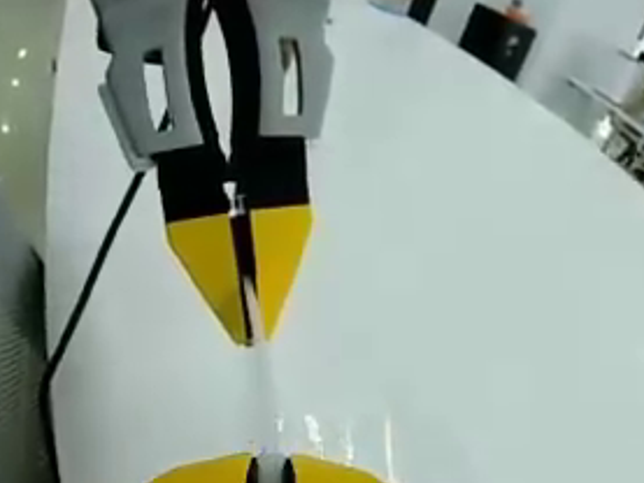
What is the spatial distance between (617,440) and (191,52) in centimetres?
41.1

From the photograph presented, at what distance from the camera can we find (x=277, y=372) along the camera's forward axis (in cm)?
28.2

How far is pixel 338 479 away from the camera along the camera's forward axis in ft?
0.311

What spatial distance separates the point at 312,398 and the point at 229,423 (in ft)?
0.178

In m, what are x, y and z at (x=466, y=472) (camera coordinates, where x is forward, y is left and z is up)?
(0.268, -0.091, -0.141)

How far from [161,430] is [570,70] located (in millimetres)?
3046

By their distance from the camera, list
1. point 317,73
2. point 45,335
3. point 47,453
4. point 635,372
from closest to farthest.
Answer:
point 317,73
point 47,453
point 45,335
point 635,372

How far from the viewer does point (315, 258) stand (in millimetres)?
380

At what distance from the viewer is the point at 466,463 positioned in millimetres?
273

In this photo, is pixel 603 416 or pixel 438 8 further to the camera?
pixel 438 8

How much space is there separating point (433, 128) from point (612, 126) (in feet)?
7.547

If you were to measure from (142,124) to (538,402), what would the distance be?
0.335 m

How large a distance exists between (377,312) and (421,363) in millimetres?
51

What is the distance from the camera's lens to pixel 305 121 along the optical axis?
170mm

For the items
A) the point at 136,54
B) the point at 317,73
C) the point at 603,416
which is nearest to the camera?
the point at 136,54

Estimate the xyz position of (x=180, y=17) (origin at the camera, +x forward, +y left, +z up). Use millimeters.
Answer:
(145, 46, 74)

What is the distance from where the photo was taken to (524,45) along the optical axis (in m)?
2.449

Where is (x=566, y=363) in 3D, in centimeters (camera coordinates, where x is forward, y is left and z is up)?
(38.6, -21.7, -10.9)

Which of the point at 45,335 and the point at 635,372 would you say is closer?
the point at 45,335

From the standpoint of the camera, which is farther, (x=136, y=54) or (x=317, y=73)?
(x=317, y=73)

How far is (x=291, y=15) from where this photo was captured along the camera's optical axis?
157 millimetres

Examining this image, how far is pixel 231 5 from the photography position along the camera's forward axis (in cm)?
15.6

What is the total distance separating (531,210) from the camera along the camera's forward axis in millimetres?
624
